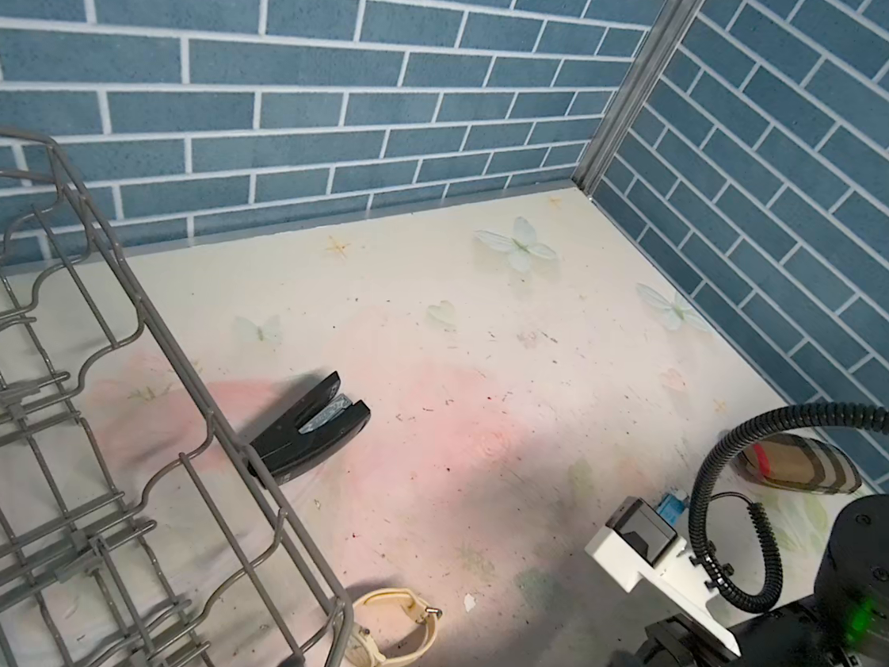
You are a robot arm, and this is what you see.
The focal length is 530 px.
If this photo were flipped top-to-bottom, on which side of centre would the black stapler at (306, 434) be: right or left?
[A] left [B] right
A
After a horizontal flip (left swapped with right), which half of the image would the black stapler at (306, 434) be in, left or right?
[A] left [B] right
B
